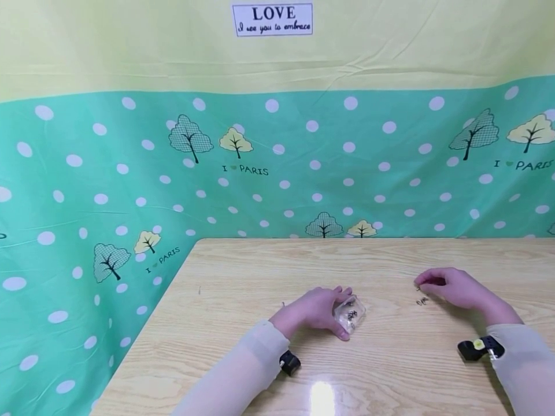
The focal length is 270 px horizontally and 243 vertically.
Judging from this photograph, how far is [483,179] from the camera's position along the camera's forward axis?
1.954ft

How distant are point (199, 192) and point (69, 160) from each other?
274 millimetres

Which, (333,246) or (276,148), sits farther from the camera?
(333,246)

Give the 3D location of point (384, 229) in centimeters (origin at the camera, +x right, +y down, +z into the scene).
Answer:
(29.7, 6.6, 72.9)

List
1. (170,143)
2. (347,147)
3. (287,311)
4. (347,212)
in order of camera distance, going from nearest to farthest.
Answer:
(287,311), (347,147), (170,143), (347,212)

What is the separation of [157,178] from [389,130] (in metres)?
0.566

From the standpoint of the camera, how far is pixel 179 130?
61.9 cm

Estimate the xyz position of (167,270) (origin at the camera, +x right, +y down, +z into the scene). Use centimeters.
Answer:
(-32.2, 20.4, 81.1)

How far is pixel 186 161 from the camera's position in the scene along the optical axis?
66.9 centimetres

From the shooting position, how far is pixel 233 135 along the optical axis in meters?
0.589

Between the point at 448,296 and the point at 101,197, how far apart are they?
769 mm

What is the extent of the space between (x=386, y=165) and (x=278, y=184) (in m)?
0.259

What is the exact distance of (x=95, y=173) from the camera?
1.995 ft

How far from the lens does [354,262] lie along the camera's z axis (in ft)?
2.208

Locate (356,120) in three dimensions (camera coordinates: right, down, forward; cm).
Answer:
(16.3, -19.8, 54.5)

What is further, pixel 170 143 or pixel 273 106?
pixel 170 143

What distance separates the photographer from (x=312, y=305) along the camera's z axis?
48.6cm

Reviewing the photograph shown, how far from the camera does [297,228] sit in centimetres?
76.4

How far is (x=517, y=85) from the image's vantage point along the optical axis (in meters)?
0.482

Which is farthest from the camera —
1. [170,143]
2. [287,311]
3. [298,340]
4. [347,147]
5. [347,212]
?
[347,212]

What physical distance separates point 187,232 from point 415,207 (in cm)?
64.7

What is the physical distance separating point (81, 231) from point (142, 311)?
312mm

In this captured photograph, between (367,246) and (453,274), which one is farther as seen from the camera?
(367,246)
